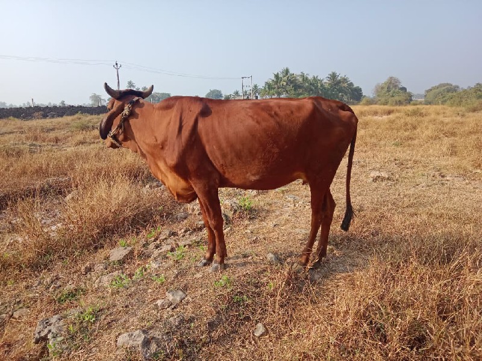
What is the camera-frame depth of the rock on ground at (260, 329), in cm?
266.8
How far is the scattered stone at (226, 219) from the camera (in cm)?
487.9
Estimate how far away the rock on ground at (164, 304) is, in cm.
299.0
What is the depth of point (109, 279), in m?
3.672
